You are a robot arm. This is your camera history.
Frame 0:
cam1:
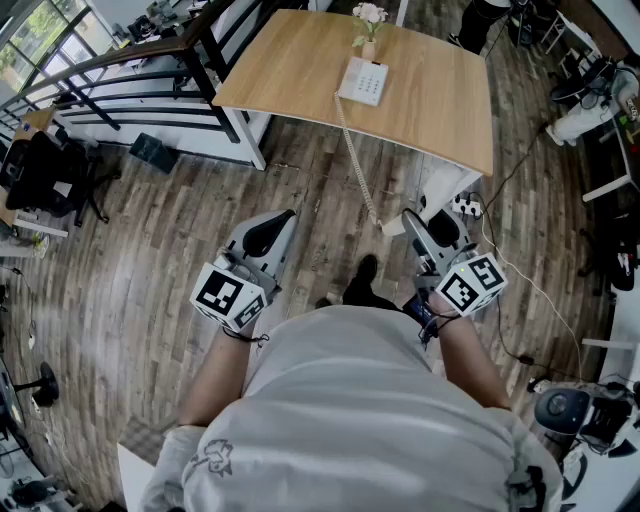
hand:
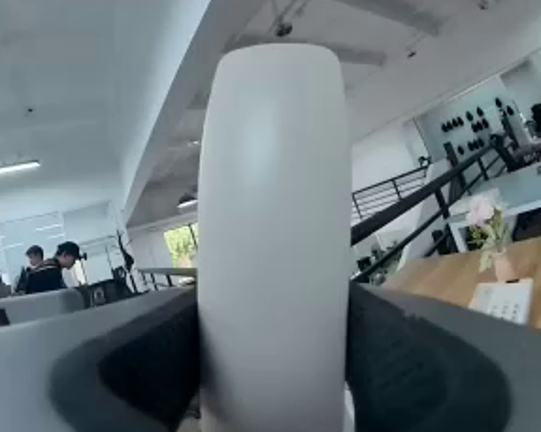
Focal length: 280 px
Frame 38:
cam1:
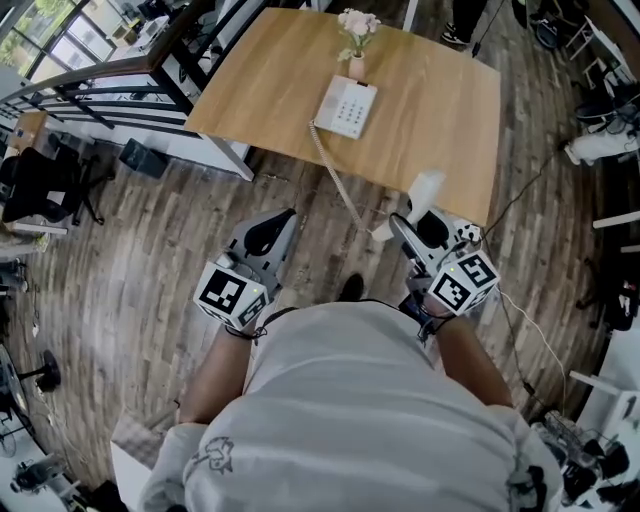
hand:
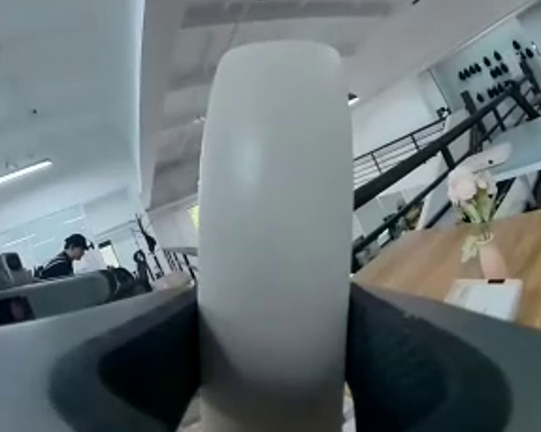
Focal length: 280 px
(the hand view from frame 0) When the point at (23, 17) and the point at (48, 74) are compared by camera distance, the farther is the point at (48, 74).
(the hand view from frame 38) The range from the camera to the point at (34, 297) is 0.6ft.
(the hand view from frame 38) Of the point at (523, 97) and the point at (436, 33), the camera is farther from the point at (436, 33).
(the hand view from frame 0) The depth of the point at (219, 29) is 3.8ft.
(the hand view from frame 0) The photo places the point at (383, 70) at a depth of 20.1ft.
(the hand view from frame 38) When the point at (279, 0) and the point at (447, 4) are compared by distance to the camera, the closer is the point at (279, 0).
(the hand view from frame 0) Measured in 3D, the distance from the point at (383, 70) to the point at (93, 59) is 20.7ft.
